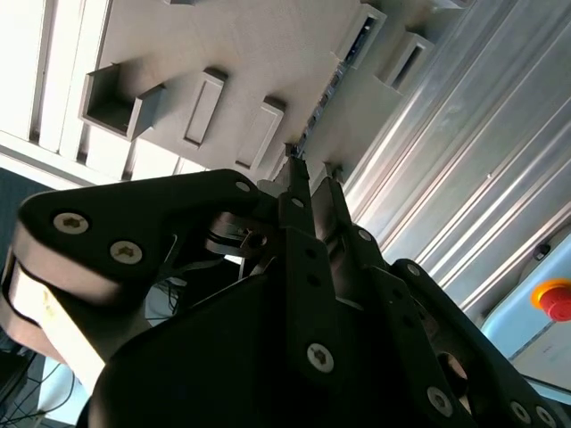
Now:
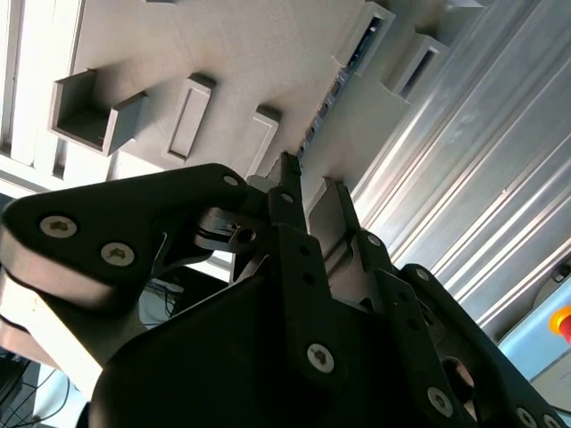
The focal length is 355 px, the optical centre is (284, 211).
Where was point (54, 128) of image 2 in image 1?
[84, 116]
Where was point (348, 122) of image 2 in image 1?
[346, 112]
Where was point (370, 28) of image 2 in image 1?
[365, 26]
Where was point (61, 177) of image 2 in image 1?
[84, 164]
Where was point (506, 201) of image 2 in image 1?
[490, 185]
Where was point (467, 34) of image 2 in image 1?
[452, 32]
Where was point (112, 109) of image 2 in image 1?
[137, 98]
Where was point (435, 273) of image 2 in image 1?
[427, 253]
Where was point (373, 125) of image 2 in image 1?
[369, 114]
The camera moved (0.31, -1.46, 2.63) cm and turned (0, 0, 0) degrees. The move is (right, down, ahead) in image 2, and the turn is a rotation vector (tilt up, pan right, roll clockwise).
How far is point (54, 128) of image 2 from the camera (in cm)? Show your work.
Same point in image 1: (84, 116)
Lens distortion: small
With the camera's turn undone = (84, 116) rotated by (0, 0, 0) degrees = (84, 116)
Shift in x = 84 - 54 = 30 px
Pixels from centre = 84 - 284 = -200 px
Depth = (focal length * move right - pixels from centre * move ahead) / shift = (355 * 0.31 - (-200) * 2.63) / 30 = (110.05 - (-526)) / 30 = 636.05 / 30 = 21.2 cm
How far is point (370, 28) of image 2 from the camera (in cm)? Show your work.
Same point in image 1: (365, 26)
Lens distortion: small
With the camera's turn undone = (365, 26) rotated by (0, 0, 0) degrees = (365, 26)
Shift in x = 365 - 370 = -5 px, too small to triangulate
Depth by eye ~ 19.0 cm
